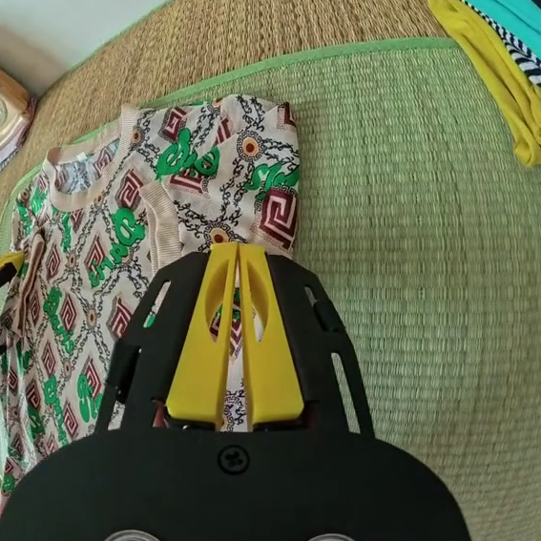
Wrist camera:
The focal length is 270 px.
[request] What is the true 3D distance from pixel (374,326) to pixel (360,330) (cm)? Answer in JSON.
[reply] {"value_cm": 0.9}
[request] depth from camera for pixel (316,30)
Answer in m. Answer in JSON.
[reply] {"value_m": 0.190}
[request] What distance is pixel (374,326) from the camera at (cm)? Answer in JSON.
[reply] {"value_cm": 15.8}
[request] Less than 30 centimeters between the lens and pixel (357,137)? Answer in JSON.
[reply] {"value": true}
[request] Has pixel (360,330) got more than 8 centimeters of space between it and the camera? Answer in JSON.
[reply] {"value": true}
